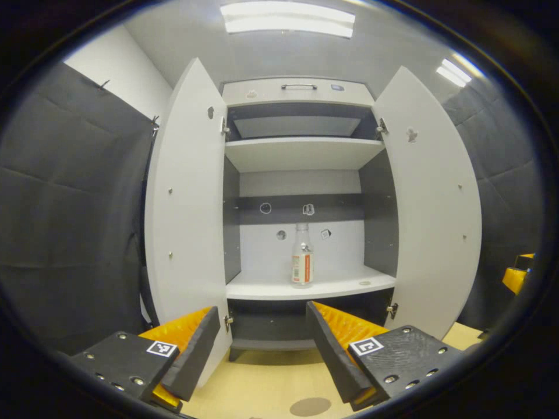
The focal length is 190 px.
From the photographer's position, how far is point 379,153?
0.54 metres

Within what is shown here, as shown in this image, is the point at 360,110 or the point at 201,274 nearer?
the point at 201,274

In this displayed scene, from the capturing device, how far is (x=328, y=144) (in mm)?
508

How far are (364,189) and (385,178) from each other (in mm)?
175

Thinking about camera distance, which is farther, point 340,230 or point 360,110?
point 340,230

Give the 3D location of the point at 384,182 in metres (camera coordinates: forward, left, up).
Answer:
(0.534, -0.342, 0.100)

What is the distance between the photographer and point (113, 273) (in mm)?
609

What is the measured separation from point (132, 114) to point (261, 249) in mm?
1325

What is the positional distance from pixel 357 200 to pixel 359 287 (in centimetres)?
42.4

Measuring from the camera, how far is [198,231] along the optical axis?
31.4 centimetres

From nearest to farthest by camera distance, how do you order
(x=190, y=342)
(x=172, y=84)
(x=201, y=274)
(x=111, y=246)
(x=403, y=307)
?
(x=190, y=342) → (x=201, y=274) → (x=403, y=307) → (x=111, y=246) → (x=172, y=84)

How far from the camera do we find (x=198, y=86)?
28.2 cm

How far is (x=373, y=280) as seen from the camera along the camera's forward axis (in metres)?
0.48

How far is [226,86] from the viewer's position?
20.35 inches

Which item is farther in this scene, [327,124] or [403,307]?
[327,124]

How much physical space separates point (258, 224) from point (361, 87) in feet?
2.44

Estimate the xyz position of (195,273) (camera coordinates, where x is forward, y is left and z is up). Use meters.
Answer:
(0.282, 0.144, -0.128)

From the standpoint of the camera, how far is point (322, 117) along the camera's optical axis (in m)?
0.60

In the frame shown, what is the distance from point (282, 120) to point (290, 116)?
0.144 ft

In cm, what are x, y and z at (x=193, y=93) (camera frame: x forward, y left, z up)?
(26.7, 15.9, 25.9)

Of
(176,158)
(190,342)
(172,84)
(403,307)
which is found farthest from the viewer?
(172,84)

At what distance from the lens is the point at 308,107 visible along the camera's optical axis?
537 mm

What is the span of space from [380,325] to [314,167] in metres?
0.72
